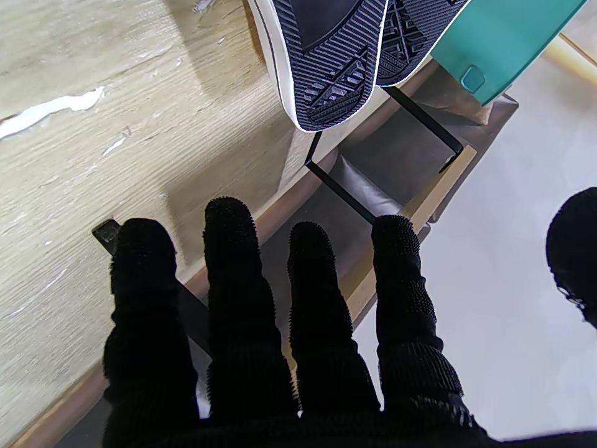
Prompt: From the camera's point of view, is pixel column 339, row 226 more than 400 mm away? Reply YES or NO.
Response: YES.

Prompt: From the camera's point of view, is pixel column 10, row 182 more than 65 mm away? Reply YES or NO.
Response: YES.

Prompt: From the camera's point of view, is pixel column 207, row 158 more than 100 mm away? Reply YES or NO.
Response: YES.

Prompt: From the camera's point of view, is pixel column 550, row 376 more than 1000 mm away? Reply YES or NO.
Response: NO.

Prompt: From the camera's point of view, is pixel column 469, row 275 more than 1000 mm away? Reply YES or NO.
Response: NO.

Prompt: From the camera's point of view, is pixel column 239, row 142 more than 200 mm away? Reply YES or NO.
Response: YES.

